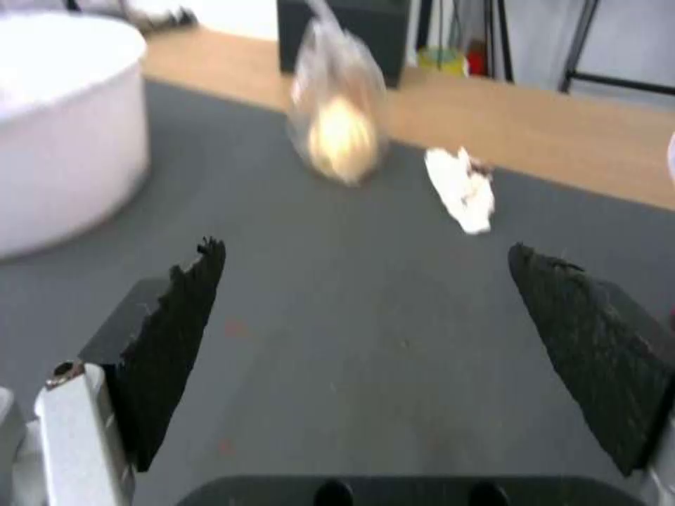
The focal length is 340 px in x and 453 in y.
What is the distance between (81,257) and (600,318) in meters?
0.33

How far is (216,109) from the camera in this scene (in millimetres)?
449

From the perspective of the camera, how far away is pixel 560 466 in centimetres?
18.9

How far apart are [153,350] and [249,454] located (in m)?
0.13

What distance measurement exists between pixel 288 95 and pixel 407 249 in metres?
0.30

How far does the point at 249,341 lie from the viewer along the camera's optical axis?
0.23 metres

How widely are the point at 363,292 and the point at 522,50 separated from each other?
256.6 centimetres

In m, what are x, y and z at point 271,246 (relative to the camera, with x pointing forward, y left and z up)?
(0.290, 0.058, 0.004)

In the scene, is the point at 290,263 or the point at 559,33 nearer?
the point at 290,263

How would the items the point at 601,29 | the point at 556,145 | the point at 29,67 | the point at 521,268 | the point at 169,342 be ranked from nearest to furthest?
1. the point at 169,342
2. the point at 521,268
3. the point at 29,67
4. the point at 556,145
5. the point at 601,29

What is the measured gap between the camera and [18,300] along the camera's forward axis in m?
0.24

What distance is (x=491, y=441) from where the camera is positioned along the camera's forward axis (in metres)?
0.20

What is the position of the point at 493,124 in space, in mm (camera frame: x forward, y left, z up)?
(471, -211, 132)

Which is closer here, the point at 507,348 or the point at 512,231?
the point at 507,348

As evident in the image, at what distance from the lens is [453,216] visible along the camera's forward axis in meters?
0.33

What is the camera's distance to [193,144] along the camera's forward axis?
388 mm

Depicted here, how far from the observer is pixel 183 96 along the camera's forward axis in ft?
1.54

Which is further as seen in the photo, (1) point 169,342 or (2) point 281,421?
(2) point 281,421

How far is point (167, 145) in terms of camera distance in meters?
0.38

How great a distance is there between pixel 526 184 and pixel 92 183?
41.3 cm

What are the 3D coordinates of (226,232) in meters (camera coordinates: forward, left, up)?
(0.297, 0.098, 0.013)

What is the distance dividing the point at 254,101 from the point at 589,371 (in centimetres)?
48.0

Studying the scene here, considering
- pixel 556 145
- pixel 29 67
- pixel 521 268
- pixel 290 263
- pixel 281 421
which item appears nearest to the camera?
pixel 521 268
